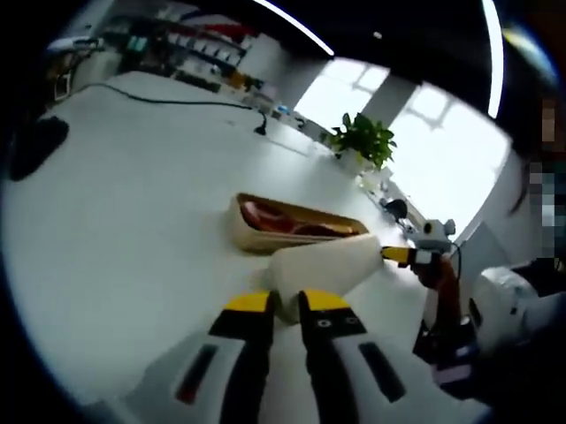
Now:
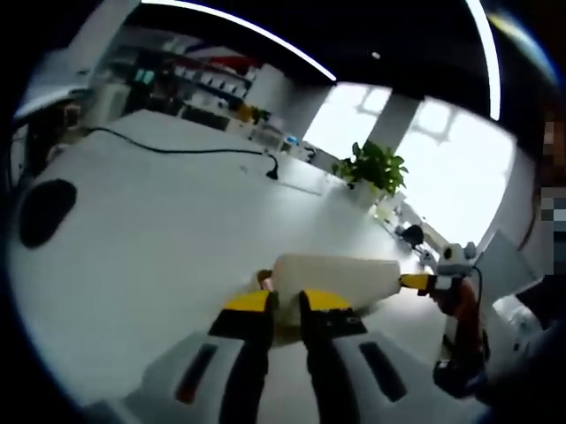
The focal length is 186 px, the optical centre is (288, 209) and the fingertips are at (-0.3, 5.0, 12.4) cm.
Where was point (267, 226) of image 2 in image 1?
[253, 178]
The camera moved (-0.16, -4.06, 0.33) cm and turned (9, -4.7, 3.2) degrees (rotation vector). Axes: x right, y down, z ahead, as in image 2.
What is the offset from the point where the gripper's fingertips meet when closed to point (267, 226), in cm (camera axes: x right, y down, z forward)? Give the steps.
Same point in image 1: (253, 178)
Lens distortion: too large to triangulate
Depth by eye ≈ 29.0 cm
Right of the camera = (x − centre x) × depth / focal length = (267 − 288) × 29.0 / 186 = -3.3 cm
Down from the camera = (y − centre y) × depth / focal length = (226 − 209) × 29.0 / 186 = 2.7 cm
Offset = (right, down, depth) − fingertips = (-3.3, 2.7, 29.0) − (-0.3, 5.0, 12.4) = (-3.0, -2.3, 16.6) cm
Between the fingers? no
